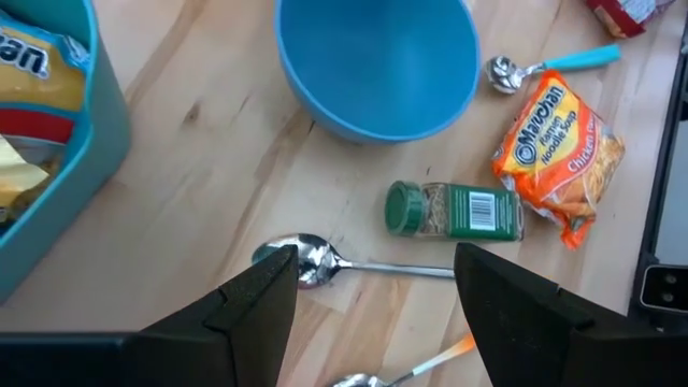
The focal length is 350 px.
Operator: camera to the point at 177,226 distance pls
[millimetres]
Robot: approx. 248 millimetres
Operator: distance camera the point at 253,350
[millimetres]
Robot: approx. 68 millimetres
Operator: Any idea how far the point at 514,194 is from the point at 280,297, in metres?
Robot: approx. 0.253 metres
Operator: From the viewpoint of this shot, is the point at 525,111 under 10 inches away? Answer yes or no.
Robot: no
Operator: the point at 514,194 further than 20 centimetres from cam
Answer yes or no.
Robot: yes
